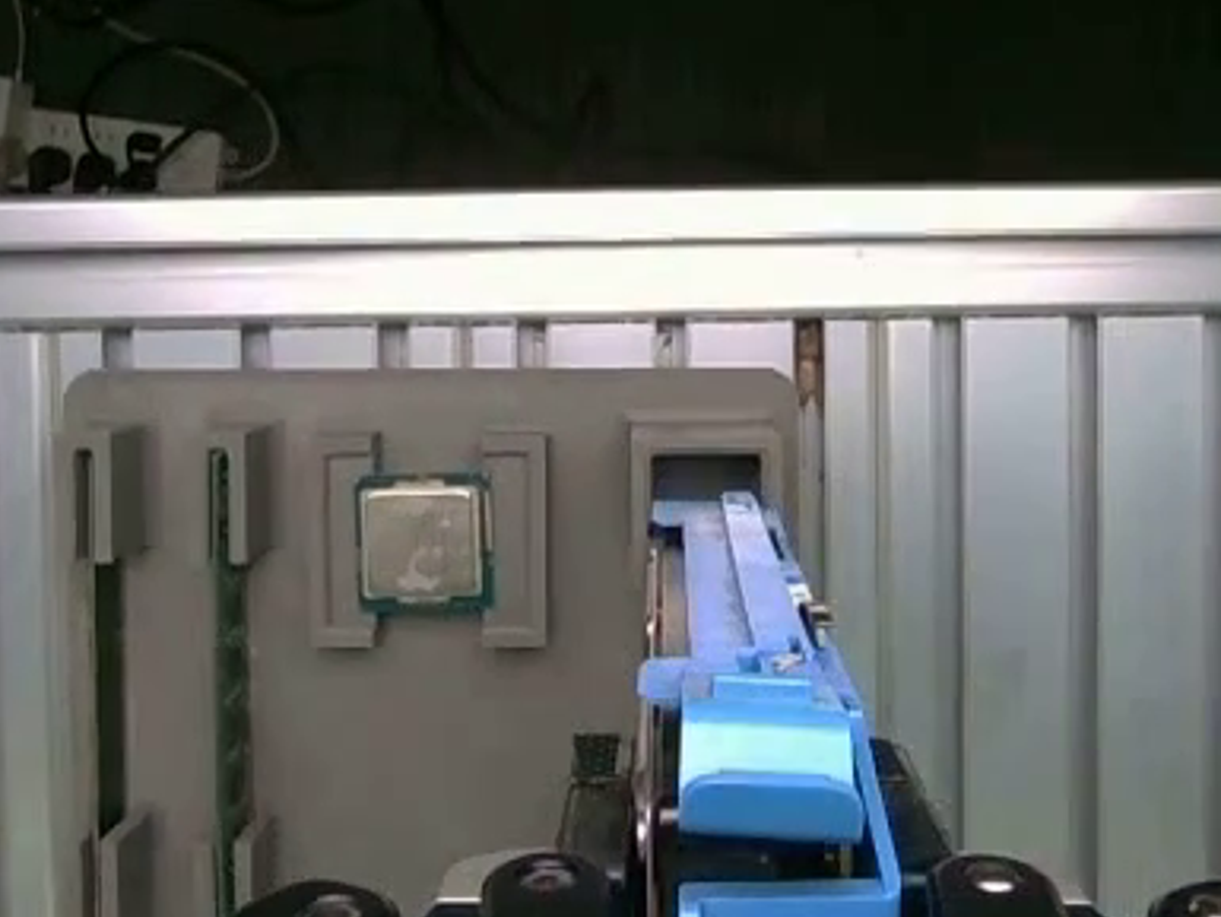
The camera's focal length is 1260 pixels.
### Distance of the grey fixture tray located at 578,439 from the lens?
14.0 in

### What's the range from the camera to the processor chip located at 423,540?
13.5 in

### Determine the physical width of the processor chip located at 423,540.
1.5 in

